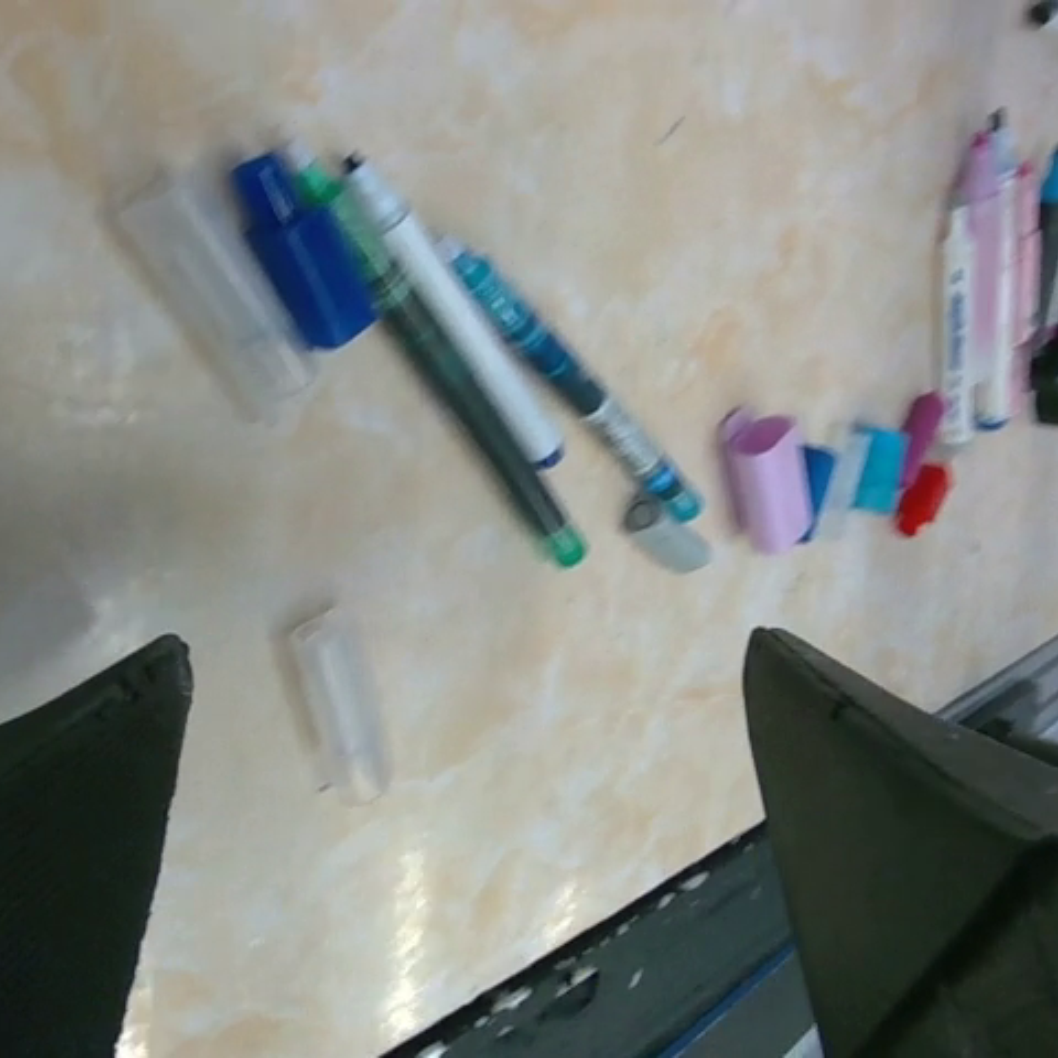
Tell me how wide the translucent pen cap located at (175, 219) is. (Unit: centimetres) Format: JSON
Answer:
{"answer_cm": 1.6}
Report the depth value at the blue pen located at (525, 336). (Unit: centimetres) Format: JSON
Answer:
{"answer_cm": 21.0}
